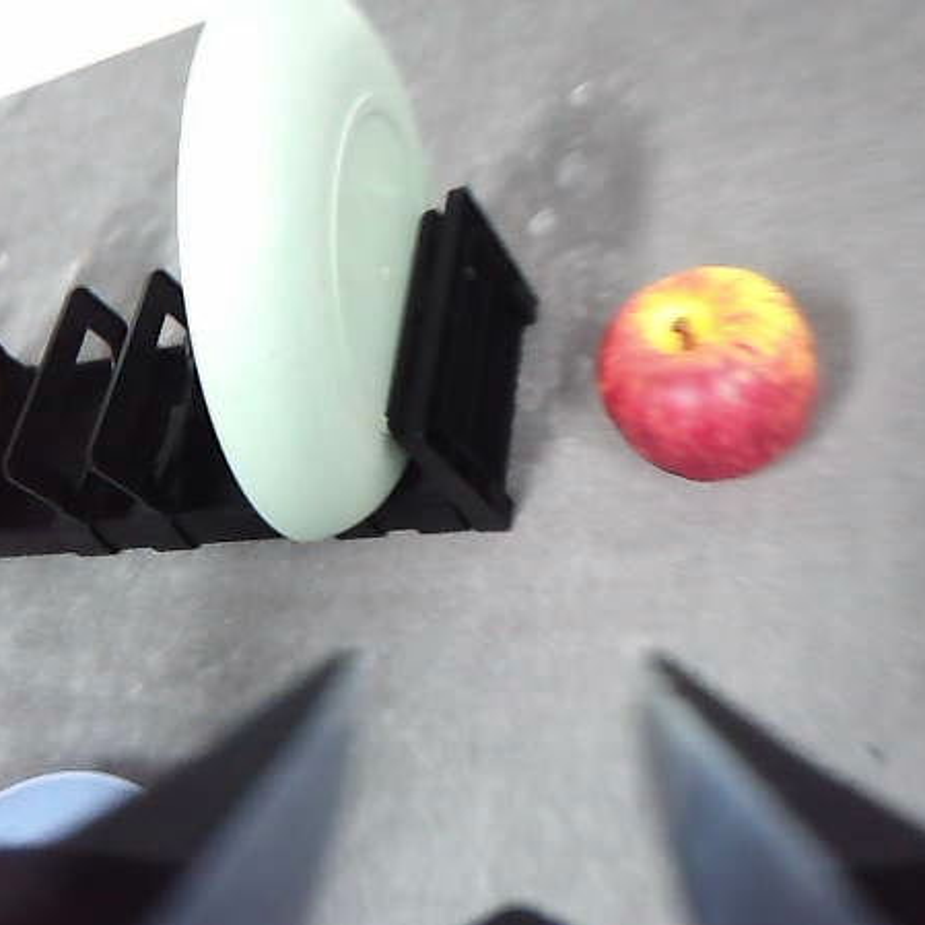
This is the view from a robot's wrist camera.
- Would turning the camera right reduce the error in centring the apple?
= yes
- Quick one, camera's view: which side of the apple is closer to the gripper, right or left?
= left
- If the left and right halves of the photo were swapped, would the part of the plate @ (303, 174) end up in the right half?
= yes
